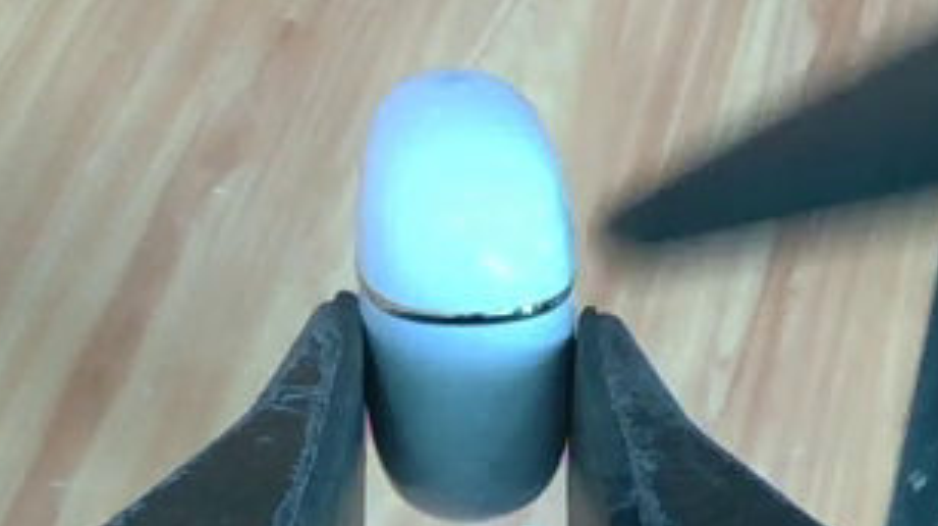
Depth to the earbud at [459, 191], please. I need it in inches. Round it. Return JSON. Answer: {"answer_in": 5}
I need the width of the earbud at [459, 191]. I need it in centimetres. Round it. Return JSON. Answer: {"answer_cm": 2}
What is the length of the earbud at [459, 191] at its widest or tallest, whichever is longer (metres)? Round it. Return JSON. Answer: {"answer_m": 0.05}
